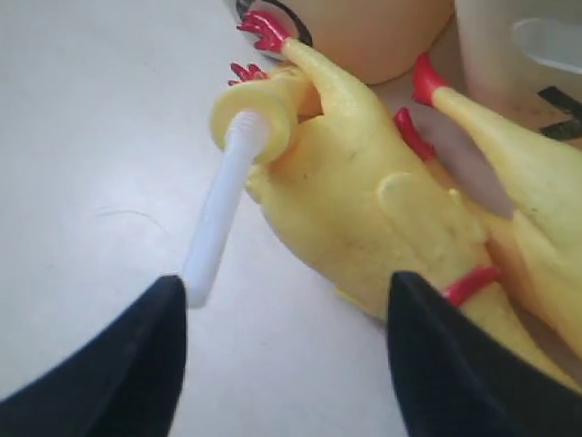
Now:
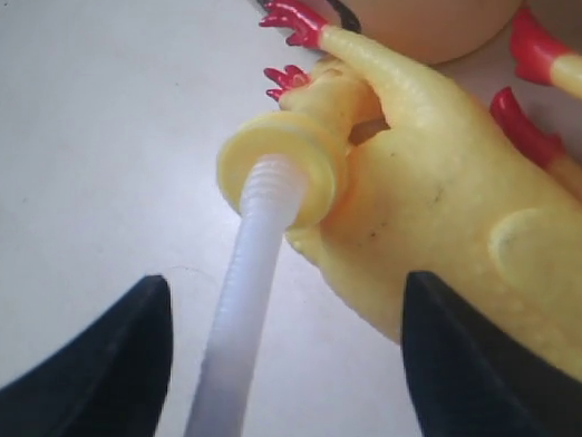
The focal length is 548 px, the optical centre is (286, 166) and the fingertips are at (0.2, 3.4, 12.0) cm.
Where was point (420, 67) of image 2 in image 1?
[352, 77]
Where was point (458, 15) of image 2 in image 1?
[381, 50]
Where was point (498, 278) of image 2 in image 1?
[380, 211]
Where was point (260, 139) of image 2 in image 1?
[245, 97]
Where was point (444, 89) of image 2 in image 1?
[365, 93]
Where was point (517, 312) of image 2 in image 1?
[388, 234]
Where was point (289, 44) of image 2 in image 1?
[256, 47]
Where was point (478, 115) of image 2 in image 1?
[385, 115]
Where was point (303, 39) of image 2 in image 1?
[270, 45]
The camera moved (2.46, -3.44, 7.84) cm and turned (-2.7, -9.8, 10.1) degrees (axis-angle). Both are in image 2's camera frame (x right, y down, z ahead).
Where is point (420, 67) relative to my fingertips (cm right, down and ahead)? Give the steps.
Same point in image 1: (352, 77)
Lens distortion: small
With the camera's turn undone = (352, 77) rotated by (2.7, 9.8, -10.1) degrees = (431, 28)
Shift in y = 28 - 67 = -39 px
Pixels from centre = 28 - 166 = -138 px
Depth = (focal length * move down - pixels from centre * move ahead) / shift = (548 * (-3.44) - (-138) * 7.84) / (-39) = (-1885.12 - (-1081.92)) / (-39) = -803.2 / (-39) = 20.6 cm
Right of the camera = (x - centre x) * depth / focal length = (420 - 286) * 20.6 / 548 = 5.0 cm
Down from the camera = (y - centre y) * depth / focal length = (67 - 166) * 20.6 / 548 = -3.7 cm
From the fingertips = (right, down, depth) - fingertips = (5.0, -3.7, 20.6) - (0.2, 3.4, 12.0) = (4.8, -7.1, 8.6) cm
Between the fingers? no
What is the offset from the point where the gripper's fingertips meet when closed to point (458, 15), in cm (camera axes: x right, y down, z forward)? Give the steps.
Same point in image 1: (381, 50)
Lens distortion: small
With the camera's turn undone = (381, 50) rotated by (2.7, 9.8, -10.1) degrees = (457, -7)
Shift in y = -7 - 15 = -22 px
Pixels from centre = -7 - 166 = -173 px
Depth = (focal length * move down - pixels from centre * move ahead) / shift = (548 * (-3.44) - (-173) * 7.84) / (-22) = (-1885.12 - (-1356.32)) / (-22) = -528.8 / (-22) = 24.0 cm
Right of the camera = (x - centre x) * depth / focal length = (458 - 286) * 24.0 / 548 = 7.5 cm
Down from the camera = (y - centre y) * depth / focal length = (15 - 166) * 24.0 / 548 = -6.6 cm
From the fingertips = (right, down, depth) - fingertips = (7.5, -6.6, 24.0) - (0.2, 3.4, 12.0) = (7.3, -10.0, 12.0) cm
Between the fingers? no
